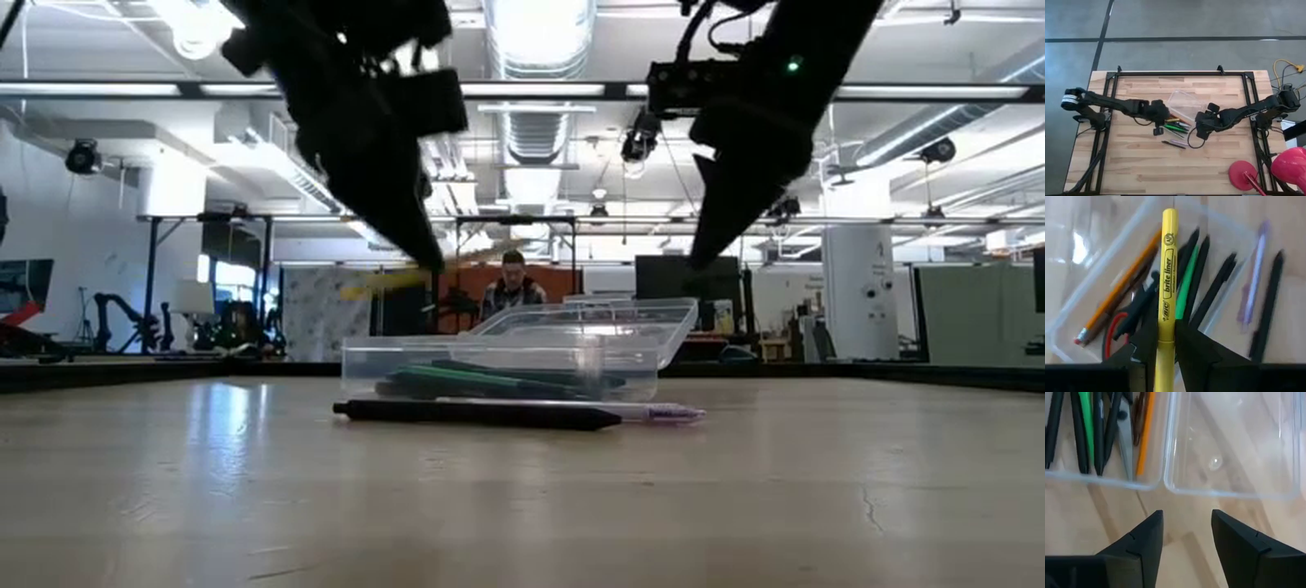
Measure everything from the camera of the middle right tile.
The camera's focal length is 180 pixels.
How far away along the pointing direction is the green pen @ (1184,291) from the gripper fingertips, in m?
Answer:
0.103m
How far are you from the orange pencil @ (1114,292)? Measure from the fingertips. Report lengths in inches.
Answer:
5.1in
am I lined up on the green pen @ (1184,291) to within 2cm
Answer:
no
